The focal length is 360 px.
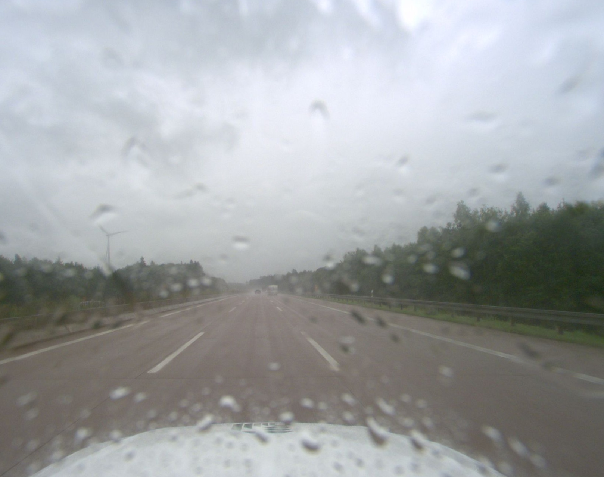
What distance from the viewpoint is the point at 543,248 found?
36583mm

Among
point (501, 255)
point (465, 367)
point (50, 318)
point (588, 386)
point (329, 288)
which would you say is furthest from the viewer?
point (329, 288)

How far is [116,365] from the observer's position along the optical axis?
6566 millimetres

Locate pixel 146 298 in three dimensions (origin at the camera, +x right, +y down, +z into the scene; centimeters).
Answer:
(-985, 371, 2143)

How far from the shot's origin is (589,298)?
33424 mm

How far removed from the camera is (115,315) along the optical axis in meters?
15.7

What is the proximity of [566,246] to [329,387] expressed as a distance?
3766 centimetres

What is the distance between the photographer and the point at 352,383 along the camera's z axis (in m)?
5.61

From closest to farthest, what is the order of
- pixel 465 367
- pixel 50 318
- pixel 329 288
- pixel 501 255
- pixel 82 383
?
pixel 82 383, pixel 465 367, pixel 50 318, pixel 501 255, pixel 329 288

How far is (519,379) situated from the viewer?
6.00m

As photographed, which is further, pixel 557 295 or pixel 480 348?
pixel 557 295

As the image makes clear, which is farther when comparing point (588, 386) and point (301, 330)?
point (301, 330)

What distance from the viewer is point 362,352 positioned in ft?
27.4

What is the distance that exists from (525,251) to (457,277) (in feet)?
30.8

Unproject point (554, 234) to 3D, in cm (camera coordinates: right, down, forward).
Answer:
(2286, -7, 3721)

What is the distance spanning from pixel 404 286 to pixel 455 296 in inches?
591

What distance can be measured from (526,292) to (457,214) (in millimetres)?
19757

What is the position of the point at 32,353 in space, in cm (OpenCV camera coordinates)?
(-653, 270, 772)

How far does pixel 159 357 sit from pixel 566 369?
784cm

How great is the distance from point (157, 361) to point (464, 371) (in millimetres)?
5819

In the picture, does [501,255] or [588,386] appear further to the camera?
[501,255]

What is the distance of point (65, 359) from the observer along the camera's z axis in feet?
23.4

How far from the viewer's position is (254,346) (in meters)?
8.97
